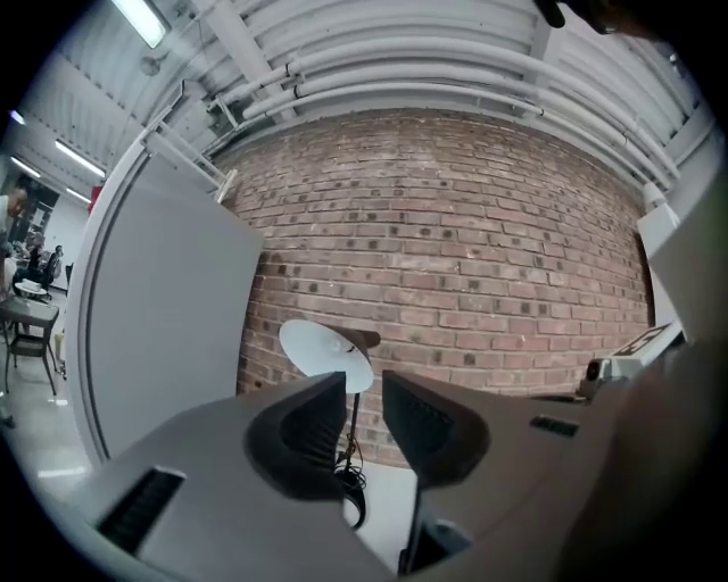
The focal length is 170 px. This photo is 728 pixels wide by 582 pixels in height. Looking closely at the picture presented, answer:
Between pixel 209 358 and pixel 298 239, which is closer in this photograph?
pixel 209 358

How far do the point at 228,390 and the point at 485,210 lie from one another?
3.785ft

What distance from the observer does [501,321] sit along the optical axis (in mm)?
455

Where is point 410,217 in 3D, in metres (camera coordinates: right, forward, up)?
(0.166, 0.589, 0.266)

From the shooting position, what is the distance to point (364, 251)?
59.5 cm

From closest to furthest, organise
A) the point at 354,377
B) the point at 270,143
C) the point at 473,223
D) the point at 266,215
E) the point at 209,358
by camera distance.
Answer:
the point at 354,377 → the point at 209,358 → the point at 473,223 → the point at 266,215 → the point at 270,143

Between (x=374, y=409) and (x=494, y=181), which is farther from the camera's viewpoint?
(x=494, y=181)

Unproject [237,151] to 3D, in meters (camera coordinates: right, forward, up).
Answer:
(-1.129, 1.059, 1.233)

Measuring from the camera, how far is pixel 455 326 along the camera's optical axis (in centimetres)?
48.3

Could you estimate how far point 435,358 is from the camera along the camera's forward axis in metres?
0.476

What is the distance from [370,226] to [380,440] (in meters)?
0.738

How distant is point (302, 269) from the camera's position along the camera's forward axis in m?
0.629

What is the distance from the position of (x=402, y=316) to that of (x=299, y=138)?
126.3 cm

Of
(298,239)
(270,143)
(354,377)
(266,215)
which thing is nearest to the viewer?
(354,377)

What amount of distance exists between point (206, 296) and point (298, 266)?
1.099 ft

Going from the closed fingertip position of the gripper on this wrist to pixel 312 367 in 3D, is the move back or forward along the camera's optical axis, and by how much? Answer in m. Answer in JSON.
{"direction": "forward", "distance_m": 0.136}

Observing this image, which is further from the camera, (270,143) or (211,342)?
(270,143)

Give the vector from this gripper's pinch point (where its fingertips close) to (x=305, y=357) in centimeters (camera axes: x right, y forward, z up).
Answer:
(-9.7, 13.0, -4.8)

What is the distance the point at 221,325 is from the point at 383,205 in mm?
719

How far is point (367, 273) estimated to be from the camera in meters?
0.575

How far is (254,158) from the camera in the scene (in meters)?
0.934

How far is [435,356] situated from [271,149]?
1.530 m

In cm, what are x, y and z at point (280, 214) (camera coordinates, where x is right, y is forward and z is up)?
(-39.6, 72.2, 35.9)

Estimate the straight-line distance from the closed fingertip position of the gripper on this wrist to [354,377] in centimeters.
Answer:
13.3

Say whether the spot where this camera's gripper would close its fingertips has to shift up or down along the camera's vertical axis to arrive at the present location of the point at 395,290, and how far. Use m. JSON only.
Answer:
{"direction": "up", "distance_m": 0.053}

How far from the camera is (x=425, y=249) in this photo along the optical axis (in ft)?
1.812

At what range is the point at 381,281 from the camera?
56.0cm
